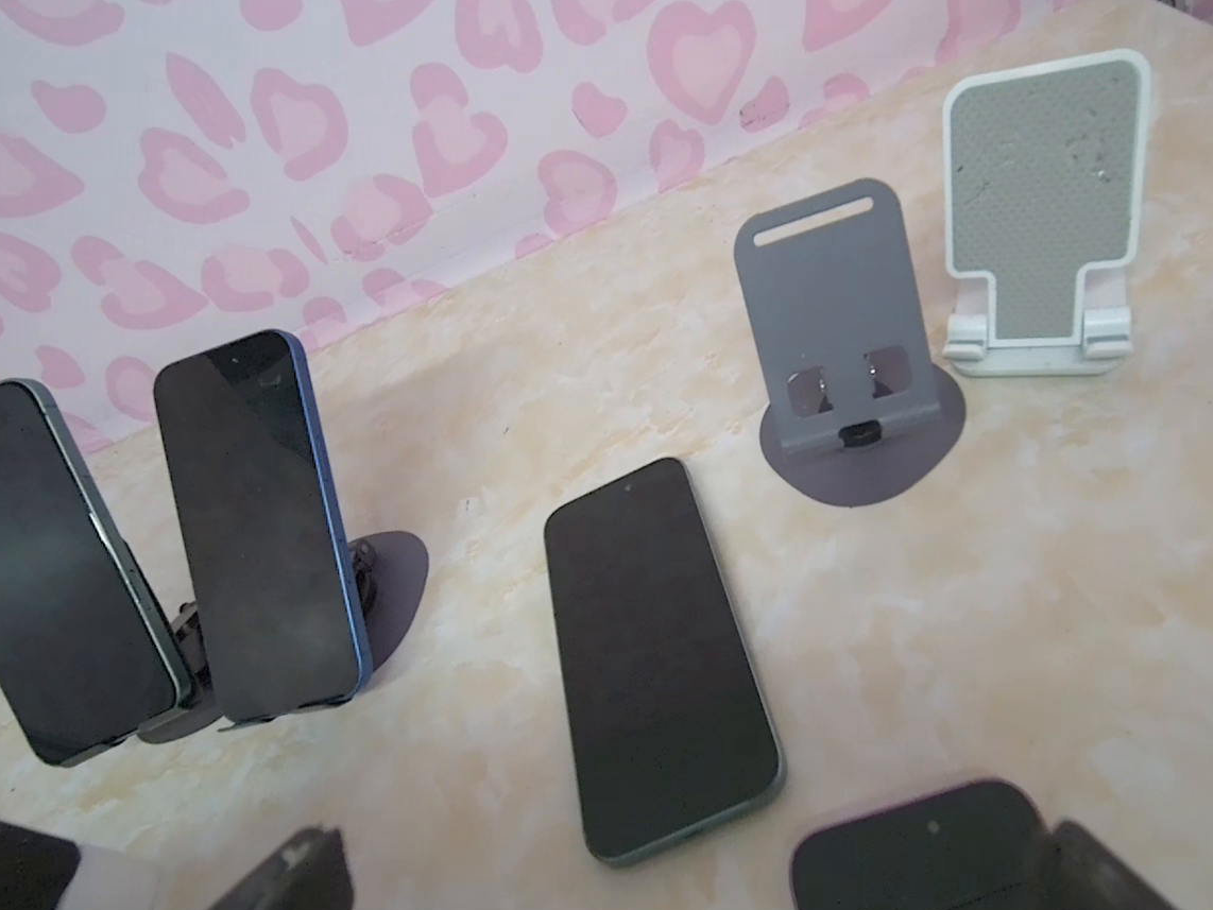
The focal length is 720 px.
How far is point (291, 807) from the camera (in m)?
0.290
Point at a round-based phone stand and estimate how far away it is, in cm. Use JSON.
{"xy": [390, 593], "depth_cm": 34.4}
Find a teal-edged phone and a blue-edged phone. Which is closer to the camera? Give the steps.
Teal-edged phone: pixel (662, 658), depth ≈ 26.3 cm
Blue-edged phone: pixel (259, 528), depth ≈ 29.7 cm
Comparison: 26.3 < 29.7
Closer: teal-edged phone
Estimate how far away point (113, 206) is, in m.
0.484
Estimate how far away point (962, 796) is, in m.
0.200
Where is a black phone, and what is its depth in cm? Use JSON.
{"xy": [31, 571], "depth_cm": 29.9}
